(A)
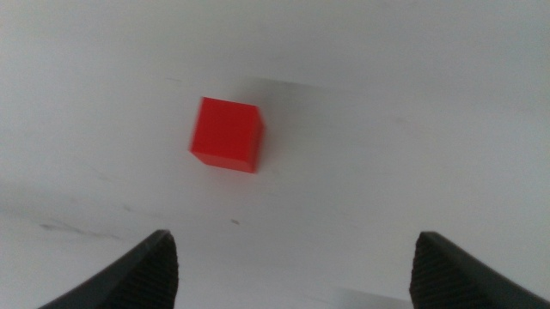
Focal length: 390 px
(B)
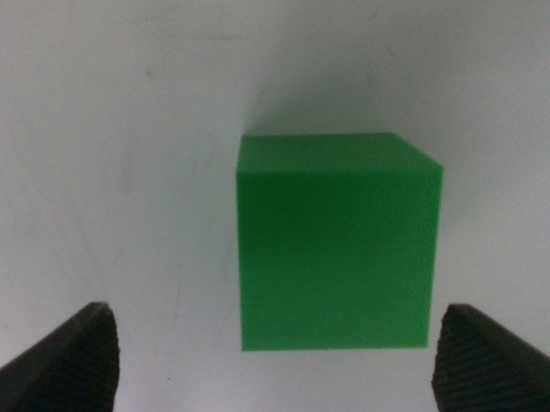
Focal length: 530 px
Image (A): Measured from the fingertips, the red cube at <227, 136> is 0.22m away.
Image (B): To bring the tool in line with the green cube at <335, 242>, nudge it right.
